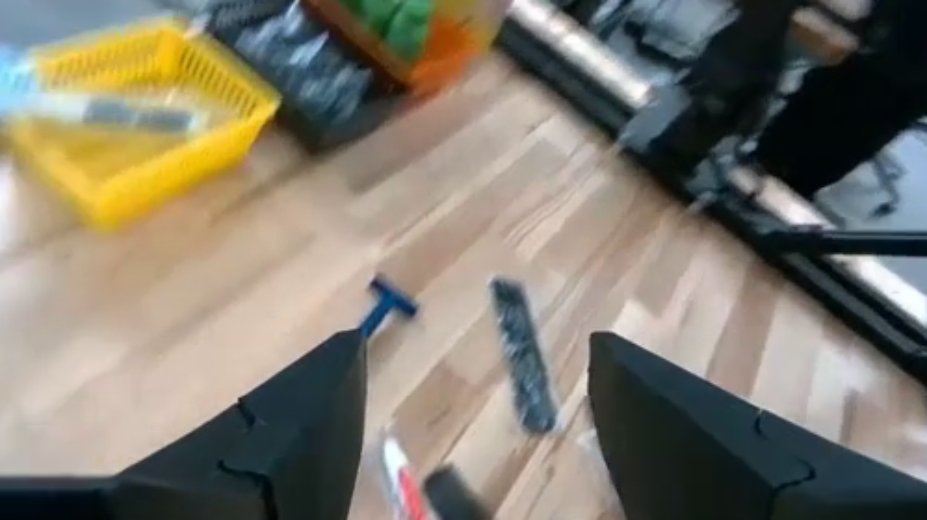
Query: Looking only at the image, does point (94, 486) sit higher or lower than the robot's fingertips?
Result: In the image, point (94, 486) appears lower than the robot's fingertips.
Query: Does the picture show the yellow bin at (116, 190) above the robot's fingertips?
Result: Yes.
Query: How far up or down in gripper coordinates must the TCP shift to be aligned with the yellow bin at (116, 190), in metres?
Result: The TCP, moving up or down in the tool frame to center on the yellow bin at (116, 190), needs to go 0.027 metres down.
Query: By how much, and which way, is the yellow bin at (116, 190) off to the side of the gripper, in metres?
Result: The left/right gap between the gripper fingers and the yellow bin at (116, 190) measures 0.190 metres left.
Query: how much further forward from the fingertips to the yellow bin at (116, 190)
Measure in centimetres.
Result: Moving straight along its axis, the tool tip reaches the level of the yellow bin at (116, 190) after 24.8 centimetres.
